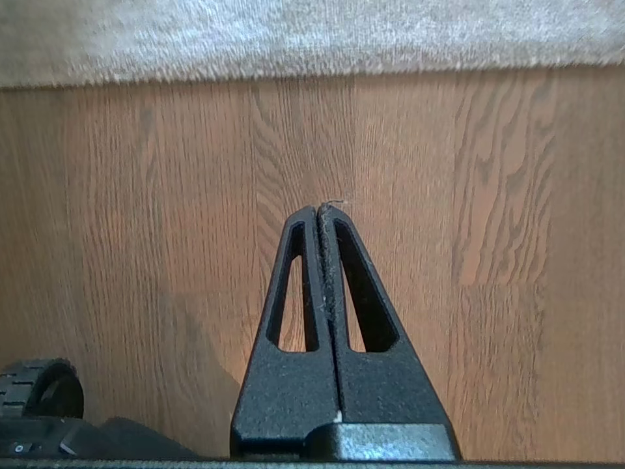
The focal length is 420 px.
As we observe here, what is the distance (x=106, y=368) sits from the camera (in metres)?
0.56

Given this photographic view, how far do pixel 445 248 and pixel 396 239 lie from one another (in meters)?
0.07

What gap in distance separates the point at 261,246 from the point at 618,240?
0.46m

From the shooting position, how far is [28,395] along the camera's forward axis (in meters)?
0.45

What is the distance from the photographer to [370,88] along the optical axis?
0.52 metres

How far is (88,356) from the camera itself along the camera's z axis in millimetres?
556

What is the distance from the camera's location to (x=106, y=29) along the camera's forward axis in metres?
0.49

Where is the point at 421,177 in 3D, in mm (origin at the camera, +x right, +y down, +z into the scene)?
(135, -71, 537)

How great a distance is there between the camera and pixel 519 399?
22.88 inches

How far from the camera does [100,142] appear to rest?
517 millimetres

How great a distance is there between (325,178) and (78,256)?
1.127ft

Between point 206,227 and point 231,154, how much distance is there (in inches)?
3.94

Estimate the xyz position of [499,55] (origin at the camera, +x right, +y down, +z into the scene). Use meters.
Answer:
(0.222, -0.214, 0.517)

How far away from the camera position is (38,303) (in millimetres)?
543

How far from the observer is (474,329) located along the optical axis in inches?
22.23

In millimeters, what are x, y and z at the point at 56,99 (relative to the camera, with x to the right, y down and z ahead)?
(-325, -172, 506)

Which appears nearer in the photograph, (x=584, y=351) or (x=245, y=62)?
(x=245, y=62)

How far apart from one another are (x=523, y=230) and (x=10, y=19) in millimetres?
688

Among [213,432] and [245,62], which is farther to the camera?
[213,432]

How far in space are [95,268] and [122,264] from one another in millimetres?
38
